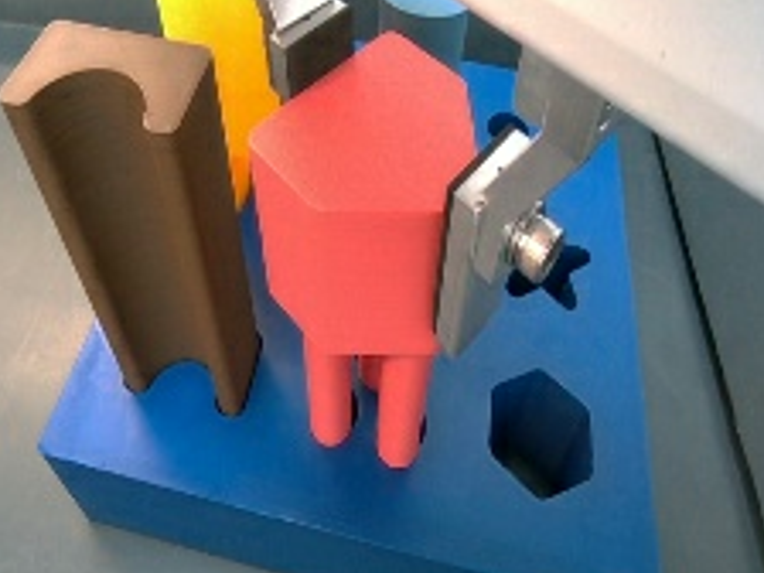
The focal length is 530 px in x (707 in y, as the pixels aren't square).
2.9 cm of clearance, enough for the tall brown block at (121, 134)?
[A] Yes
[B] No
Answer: B
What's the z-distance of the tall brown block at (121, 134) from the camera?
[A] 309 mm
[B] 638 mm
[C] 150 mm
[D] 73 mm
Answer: C
